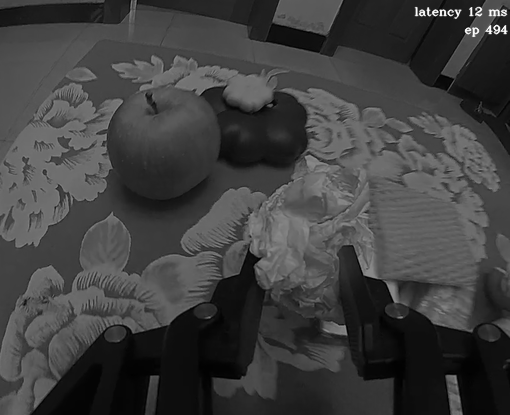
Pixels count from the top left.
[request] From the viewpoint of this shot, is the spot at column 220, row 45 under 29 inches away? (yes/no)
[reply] No.
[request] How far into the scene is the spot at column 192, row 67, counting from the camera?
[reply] Its depth is about 11.7 inches.
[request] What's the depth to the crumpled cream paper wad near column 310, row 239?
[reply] Depth: 3.9 inches.
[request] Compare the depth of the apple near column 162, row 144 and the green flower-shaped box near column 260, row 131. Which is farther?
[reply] The green flower-shaped box is the more distant one.
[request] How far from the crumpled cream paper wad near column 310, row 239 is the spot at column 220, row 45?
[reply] About 64.1 inches.
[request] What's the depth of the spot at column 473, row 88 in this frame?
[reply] About 75.3 inches.
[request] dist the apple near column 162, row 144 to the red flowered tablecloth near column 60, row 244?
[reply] Best guess: 3.5 inches.
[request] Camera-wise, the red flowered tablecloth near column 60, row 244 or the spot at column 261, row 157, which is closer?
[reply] The red flowered tablecloth near column 60, row 244 is in front.
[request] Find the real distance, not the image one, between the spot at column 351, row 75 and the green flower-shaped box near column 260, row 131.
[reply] Roughly 65.8 inches.
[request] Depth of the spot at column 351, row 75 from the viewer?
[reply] Maybe 64.0 inches.
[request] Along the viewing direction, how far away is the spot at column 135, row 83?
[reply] Estimated at 10.3 inches.
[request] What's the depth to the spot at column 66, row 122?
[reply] Estimated at 8.4 inches.
